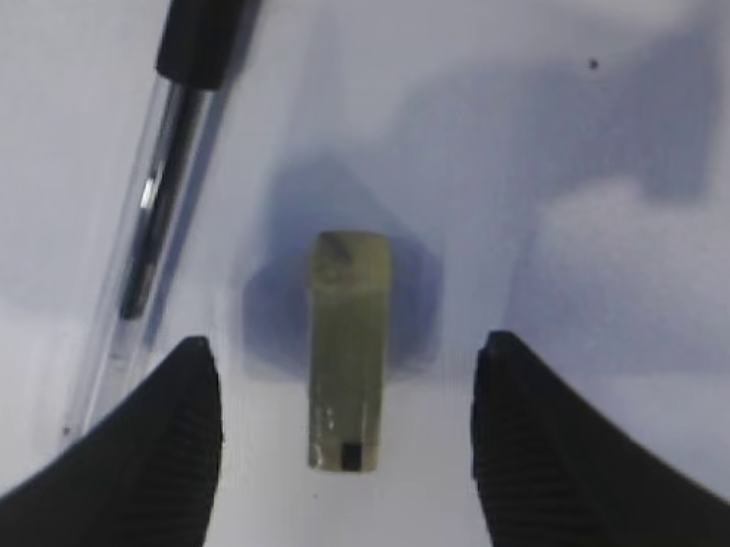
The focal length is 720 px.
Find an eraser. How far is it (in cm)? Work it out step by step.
Location: (347, 347)
Opposite edges: (343, 470), (352, 232)
Size in the image = sqrt((352 - 343)^2 + (470 - 232)^2) = 238 px
Real size: about 3.8 cm
Depth = focal length * real size / size in the image = 720 * 3.8 / 238 = 11.5 cm
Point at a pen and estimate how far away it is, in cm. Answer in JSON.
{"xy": [177, 143], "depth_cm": 11.7}
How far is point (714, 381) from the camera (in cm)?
13.2
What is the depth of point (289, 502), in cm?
14.5
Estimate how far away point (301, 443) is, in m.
0.140
